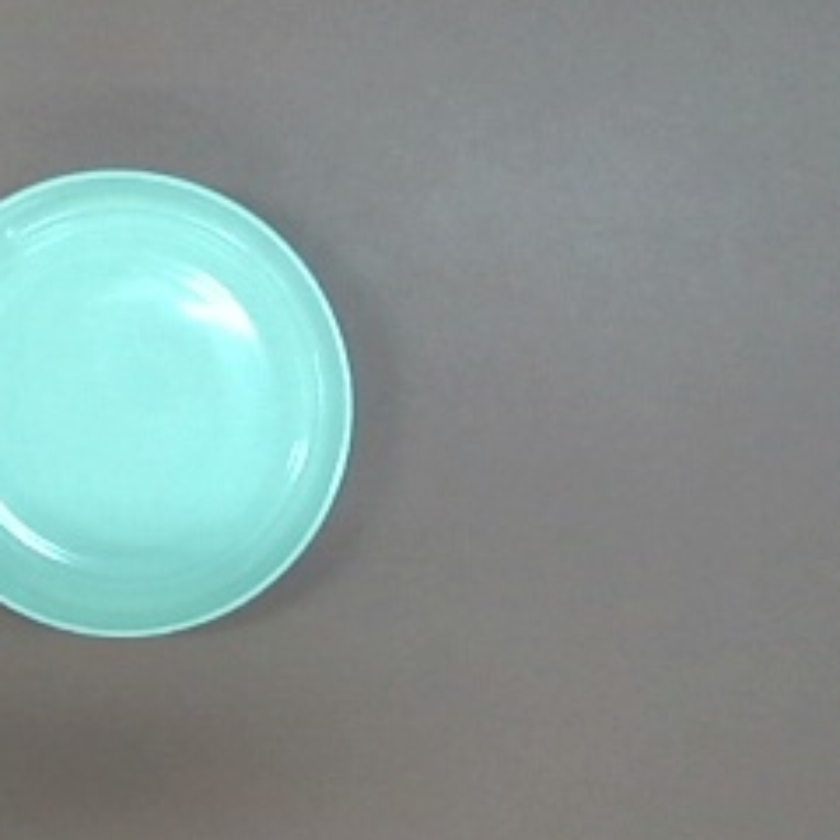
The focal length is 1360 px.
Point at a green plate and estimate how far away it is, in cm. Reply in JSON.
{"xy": [117, 376], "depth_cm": 59.9}
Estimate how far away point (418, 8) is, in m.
0.57
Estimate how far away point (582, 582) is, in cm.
61.1
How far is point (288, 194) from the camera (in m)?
0.59
